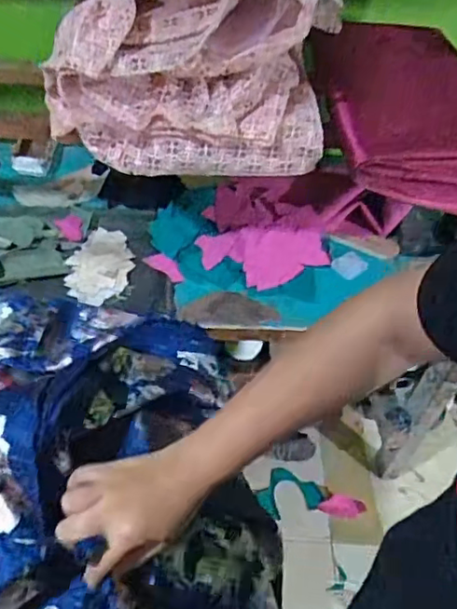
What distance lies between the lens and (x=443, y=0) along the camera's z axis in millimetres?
880

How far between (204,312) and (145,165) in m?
0.279

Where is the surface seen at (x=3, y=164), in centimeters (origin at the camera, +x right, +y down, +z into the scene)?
(-41.5, -25.9, 105.1)

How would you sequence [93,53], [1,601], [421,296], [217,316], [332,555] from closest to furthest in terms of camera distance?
1. [421,296]
2. [1,601]
3. [93,53]
4. [217,316]
5. [332,555]

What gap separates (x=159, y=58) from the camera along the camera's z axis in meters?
0.612

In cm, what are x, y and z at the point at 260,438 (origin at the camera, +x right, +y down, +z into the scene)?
(2.4, 10.3, 45.4)

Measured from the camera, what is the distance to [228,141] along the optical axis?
65.5 centimetres

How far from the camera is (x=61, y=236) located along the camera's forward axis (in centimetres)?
92.2

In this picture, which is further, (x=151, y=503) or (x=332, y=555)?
(x=332, y=555)

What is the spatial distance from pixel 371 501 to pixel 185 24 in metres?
1.102

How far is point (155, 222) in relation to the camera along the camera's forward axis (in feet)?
3.269

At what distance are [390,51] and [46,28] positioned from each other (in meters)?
0.573

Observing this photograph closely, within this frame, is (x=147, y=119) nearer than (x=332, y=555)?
Yes

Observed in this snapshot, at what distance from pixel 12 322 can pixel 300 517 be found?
2.964ft

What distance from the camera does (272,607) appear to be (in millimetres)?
650

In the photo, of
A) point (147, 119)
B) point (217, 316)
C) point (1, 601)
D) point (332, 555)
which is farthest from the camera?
point (332, 555)

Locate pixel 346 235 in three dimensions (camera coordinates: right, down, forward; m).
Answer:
(0.203, -0.120, 1.015)

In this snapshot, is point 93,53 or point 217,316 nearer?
point 93,53

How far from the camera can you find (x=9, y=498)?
46.4 cm

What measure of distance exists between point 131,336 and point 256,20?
0.359 meters

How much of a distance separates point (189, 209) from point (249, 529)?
0.552 meters

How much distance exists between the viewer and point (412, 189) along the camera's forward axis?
72.5 cm

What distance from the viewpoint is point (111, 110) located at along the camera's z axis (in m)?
0.648
